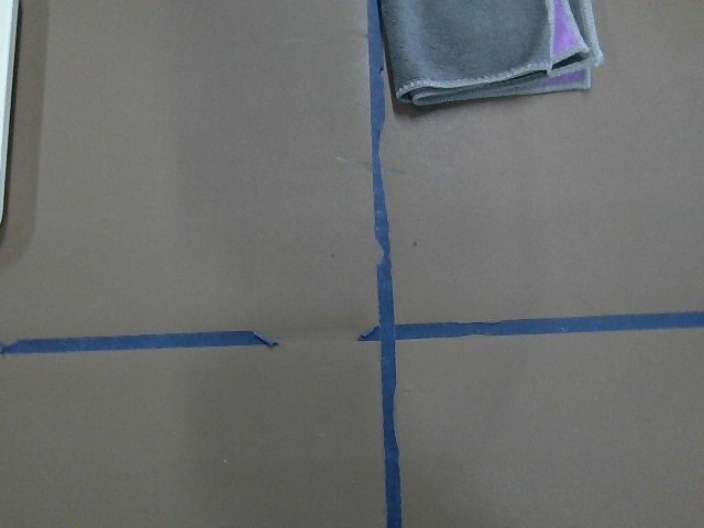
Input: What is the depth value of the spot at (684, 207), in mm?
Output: 328
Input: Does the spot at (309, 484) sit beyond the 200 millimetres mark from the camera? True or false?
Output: True.
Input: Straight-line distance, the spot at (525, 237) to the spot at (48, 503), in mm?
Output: 366
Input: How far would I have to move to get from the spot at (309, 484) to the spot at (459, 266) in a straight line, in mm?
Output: 172
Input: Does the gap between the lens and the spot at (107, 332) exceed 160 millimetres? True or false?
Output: True.
